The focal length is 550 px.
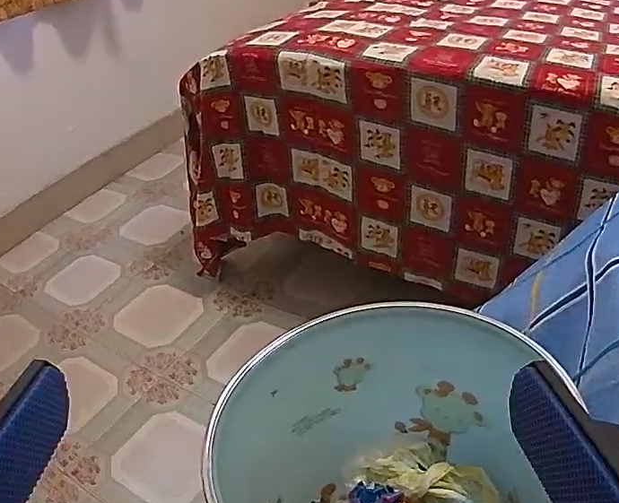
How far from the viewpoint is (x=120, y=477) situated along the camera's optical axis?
0.933 meters

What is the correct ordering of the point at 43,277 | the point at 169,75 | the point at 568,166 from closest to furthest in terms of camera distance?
1. the point at 568,166
2. the point at 43,277
3. the point at 169,75

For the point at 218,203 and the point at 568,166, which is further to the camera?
the point at 218,203

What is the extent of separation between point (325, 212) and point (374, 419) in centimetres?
70.0

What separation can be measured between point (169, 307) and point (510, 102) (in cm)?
91.7

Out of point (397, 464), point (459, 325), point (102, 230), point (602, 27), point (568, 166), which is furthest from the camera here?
point (102, 230)

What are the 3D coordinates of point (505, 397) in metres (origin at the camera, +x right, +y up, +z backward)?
(0.137, -0.104, -0.363)

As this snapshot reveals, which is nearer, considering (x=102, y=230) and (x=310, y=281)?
(x=310, y=281)

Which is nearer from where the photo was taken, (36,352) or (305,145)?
(305,145)

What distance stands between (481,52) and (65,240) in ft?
4.341

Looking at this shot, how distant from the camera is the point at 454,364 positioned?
0.387 m

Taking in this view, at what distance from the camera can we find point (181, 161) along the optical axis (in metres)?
1.938

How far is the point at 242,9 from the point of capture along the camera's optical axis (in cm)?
226.3

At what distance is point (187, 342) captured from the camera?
1.217 meters

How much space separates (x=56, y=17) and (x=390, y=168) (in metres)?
1.245

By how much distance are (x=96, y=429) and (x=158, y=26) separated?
58.61 inches

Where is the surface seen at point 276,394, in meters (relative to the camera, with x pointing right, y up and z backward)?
(-0.022, -0.099, -0.373)

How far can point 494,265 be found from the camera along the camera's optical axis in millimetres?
941

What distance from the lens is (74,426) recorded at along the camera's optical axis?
103.1 centimetres

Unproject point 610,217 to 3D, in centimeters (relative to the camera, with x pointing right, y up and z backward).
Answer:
(26.7, 2.6, -44.0)

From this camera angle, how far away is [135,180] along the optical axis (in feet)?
6.175

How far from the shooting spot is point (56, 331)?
50.00 inches

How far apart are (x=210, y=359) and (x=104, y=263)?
519 mm
